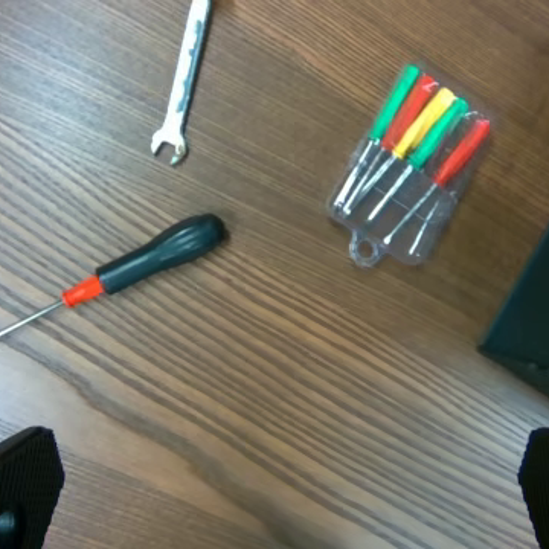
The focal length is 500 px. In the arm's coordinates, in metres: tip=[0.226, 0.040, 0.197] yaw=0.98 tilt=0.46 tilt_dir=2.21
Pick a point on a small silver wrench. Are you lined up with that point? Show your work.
Small silver wrench: pixel (170, 136)
Where the gripper would land: (236, 323)
Error right in the picture ≈ -0.039 m
Error up in the picture ≈ 0.111 m
Picture right, in the arm's axes = (cos(yaw), sin(yaw)) = (cos(0.98), sin(0.98)) = (0.557, 0.830)
Picture up, in the arm's axes = (-sin(yaw), cos(yaw)) = (-0.830, 0.557)
Move = error right * picture right + error up * picture up = -0.039 * (0.557, 0.830) + 0.111 * (-0.830, 0.557) = (-0.114, 0.029) m
Target = tip + move = (0.226, 0.040) + (-0.114, 0.029) = (0.112, 0.069) m
Distance to move = sqrt((-0.114)^2 + 0.029^2) = 0.118 m
Lined up (within 0.02 m)? 0.118 >= 0.02, so no
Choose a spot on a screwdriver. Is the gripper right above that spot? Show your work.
Screwdriver: pixel (188, 241)
Where the gripper would land: (236, 323)
Error right in the picture ≈ -0.028 m
Error up in the picture ≈ 0.049 m
Picture right, in the arm's axes = (cos(yaw), sin(yaw)) = (cos(0.98), sin(0.98)) = (0.557, 0.830)
Picture up, in the arm's axes = (-sin(yaw), cos(yaw)) = (-0.830, 0.557)
Move = error right * picture right + error up * picture up = -0.028 * (0.557, 0.830) + 0.049 * (-0.830, 0.557) = (-0.056, 0.004) m
Target = tip + move = (0.226, 0.040) + (-0.056, 0.004) = (0.170, 0.044) m
Distance to move = sqrt((-0.056)^2 + 0.004^2) = 0.056 m
Lined up (within 0.02 m)? 0.056 >= 0.02, so no
